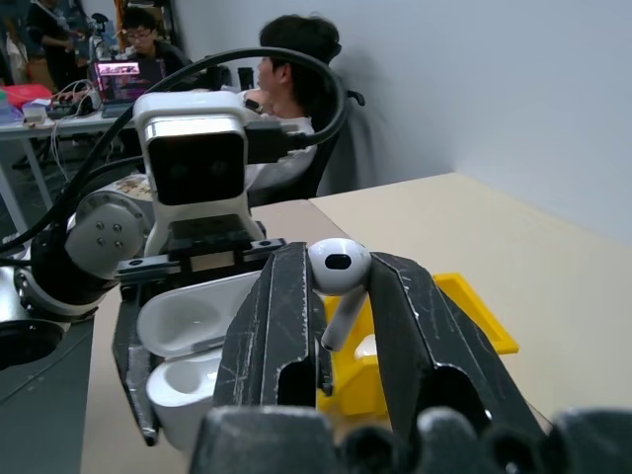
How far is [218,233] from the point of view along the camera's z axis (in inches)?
6.94

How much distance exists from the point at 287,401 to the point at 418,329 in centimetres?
2.4

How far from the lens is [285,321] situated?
0.214 ft

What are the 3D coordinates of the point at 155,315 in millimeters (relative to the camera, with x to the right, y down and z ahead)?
(-51, 26, 126)

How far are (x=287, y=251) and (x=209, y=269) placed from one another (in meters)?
0.090

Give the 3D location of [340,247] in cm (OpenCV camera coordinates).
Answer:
(0.7, 0.3, 9.6)

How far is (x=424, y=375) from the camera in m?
0.061

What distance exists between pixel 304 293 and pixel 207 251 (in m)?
0.106

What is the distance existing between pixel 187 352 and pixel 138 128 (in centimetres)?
9.2

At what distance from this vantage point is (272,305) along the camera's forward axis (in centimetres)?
6.8

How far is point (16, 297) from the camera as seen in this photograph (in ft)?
0.903

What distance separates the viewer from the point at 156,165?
0.521 ft

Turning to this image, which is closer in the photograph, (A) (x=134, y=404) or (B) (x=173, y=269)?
(A) (x=134, y=404)

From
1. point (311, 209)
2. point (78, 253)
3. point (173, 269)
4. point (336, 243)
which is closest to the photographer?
point (336, 243)

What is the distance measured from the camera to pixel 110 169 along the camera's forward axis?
235mm

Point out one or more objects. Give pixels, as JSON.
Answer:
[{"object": "table", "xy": [415, 222]}]

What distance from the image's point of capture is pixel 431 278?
3.07 inches

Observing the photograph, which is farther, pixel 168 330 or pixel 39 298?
pixel 39 298
